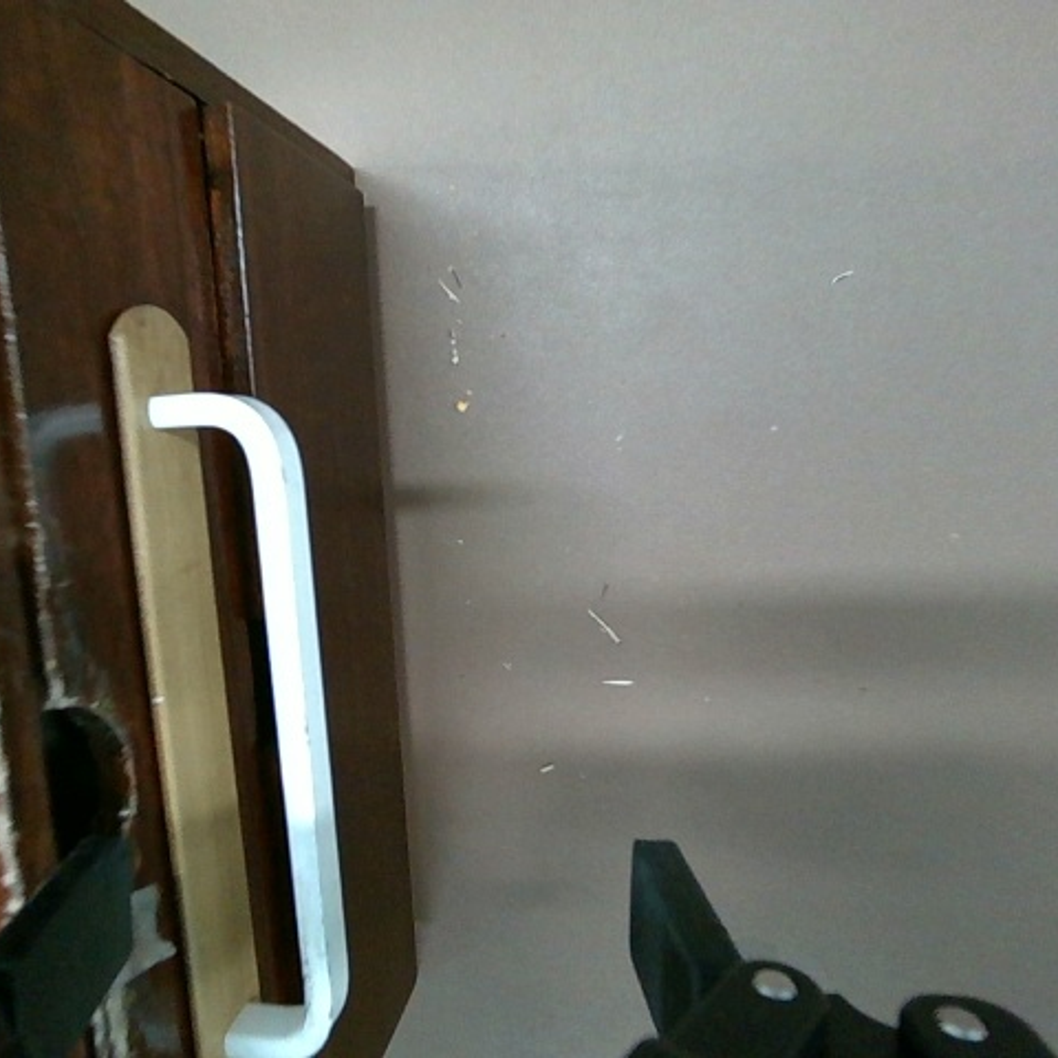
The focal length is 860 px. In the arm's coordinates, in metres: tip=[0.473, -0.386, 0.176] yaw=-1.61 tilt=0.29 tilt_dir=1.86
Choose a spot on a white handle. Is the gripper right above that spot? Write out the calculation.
White handle: at (261, 1023)
Spot straight below the gripper: (536, 613)
Error right in the image ≈ -0.042 m
Error up in the image ≈ -0.065 m
Image right, in the arm's axes = (cos(yaw), sin(yaw)) = (cos(-1.61), sin(-1.61)) = (-0.039, -0.999)
Image up, in the arm's axes = (-sin(yaw), cos(yaw)) = (0.999, -0.039)
Move = error right * image right + error up * image up = -0.042 * (-0.039, -0.999) + (-0.065) * (0.999, -0.039) = (-0.063, 0.044) m
Goal = tip + move = (0.473, -0.386) + (-0.063, 0.044) = (0.410, -0.342) m
Length of the move = sqrt((-0.063)^2 + 0.044^2) = 0.077 m
Lined up (within 0.02 m)? 0.077 >= 0.02, so no
